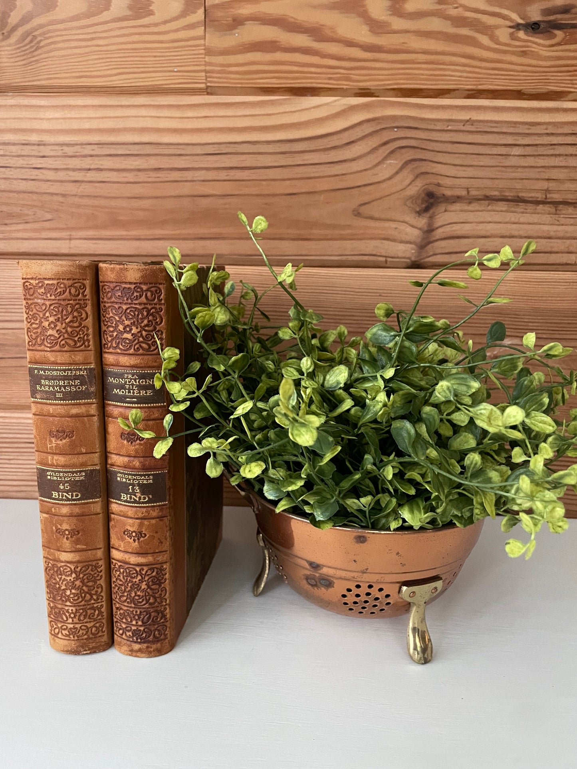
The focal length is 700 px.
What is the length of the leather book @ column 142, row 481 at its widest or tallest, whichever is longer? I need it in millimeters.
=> Approximately 195 mm.
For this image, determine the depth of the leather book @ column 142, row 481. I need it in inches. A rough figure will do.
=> The depth is 14 in.
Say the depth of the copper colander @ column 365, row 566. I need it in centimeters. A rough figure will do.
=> Somewhere near 34 cm.
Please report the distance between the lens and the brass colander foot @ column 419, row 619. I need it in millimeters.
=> The camera is 362 mm from the brass colander foot @ column 419, row 619.
